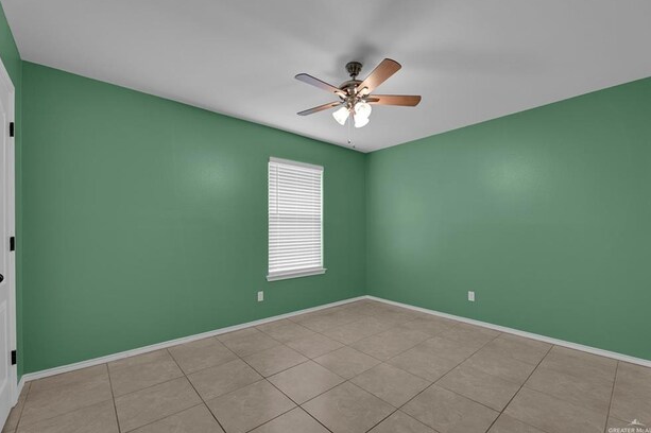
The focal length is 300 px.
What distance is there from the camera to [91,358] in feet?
8.86

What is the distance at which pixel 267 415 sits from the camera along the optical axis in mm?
1991

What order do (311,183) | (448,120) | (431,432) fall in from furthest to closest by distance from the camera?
1. (311,183)
2. (448,120)
3. (431,432)

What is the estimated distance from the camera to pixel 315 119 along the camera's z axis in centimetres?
375

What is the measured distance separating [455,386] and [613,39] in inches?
113

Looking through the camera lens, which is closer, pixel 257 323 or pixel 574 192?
pixel 574 192

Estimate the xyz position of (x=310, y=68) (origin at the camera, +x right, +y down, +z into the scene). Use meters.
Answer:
(-0.13, -1.28, 2.56)

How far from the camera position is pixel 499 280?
3631 mm

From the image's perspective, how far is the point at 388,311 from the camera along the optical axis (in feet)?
14.6

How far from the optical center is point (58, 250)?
2586mm

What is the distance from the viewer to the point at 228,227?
3.64m

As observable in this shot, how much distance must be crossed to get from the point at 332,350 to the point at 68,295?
247 cm

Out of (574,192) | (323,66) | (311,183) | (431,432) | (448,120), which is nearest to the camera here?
(431,432)

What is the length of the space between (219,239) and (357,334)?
78.8 inches

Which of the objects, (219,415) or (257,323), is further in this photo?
(257,323)

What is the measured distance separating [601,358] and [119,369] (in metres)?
4.49

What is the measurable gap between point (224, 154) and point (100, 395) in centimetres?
257

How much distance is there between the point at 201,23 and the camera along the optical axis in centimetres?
204

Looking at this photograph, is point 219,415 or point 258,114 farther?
point 258,114

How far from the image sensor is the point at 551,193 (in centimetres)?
324

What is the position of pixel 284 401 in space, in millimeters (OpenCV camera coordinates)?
(-302, 1352, 2148)

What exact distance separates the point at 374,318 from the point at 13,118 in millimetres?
4103

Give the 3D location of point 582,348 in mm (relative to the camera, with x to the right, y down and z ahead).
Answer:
(2632, 1354, 2980)
